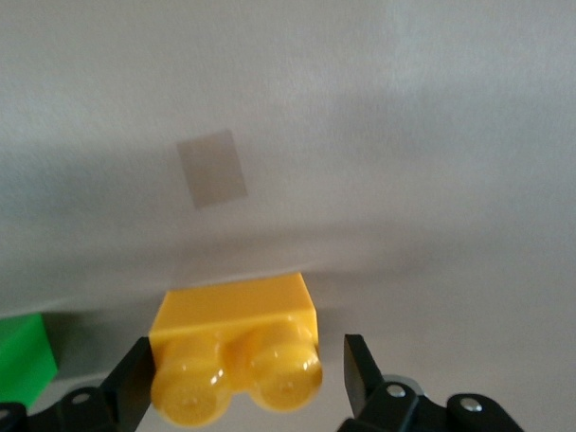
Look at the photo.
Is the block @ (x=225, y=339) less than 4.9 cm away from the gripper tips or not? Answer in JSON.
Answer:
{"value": true}
